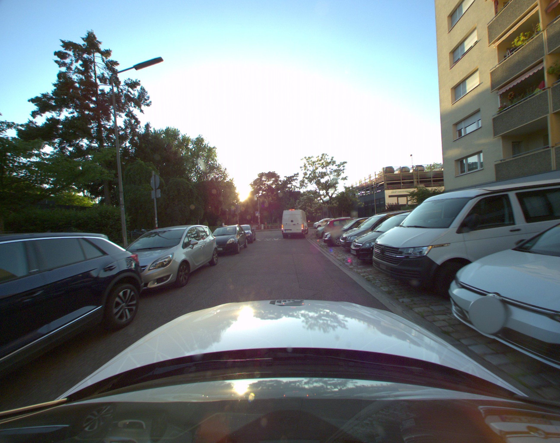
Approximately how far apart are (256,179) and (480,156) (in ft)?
156

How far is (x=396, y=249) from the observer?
13.9ft

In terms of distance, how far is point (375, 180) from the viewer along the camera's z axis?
133 ft

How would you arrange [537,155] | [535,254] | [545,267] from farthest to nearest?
[537,155], [535,254], [545,267]

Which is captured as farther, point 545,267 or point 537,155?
point 537,155

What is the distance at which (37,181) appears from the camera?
8.39 meters

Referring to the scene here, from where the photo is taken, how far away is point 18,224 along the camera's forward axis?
31.6 ft

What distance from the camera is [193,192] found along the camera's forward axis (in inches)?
694

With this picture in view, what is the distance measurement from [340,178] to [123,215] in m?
30.2

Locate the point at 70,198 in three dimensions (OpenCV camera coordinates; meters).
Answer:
(-44.25, -4.43, 43.55)

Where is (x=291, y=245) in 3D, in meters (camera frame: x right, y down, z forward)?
(0.50, 1.61, 13.39)

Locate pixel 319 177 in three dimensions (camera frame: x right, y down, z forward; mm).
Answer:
(5971, -7082, 34799)

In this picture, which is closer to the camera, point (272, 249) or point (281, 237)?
point (272, 249)

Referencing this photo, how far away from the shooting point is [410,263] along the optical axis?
395 cm

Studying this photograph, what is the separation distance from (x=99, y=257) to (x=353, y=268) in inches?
246

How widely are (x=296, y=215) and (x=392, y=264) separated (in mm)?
14153

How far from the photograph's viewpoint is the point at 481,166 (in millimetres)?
14420

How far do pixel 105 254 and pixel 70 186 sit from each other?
36.5ft

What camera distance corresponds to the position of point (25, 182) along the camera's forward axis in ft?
27.4

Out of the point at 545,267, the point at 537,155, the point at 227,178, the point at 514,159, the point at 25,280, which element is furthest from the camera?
the point at 227,178

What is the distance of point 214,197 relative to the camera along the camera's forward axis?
1907 cm

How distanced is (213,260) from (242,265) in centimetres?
116

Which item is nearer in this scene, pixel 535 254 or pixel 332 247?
pixel 535 254
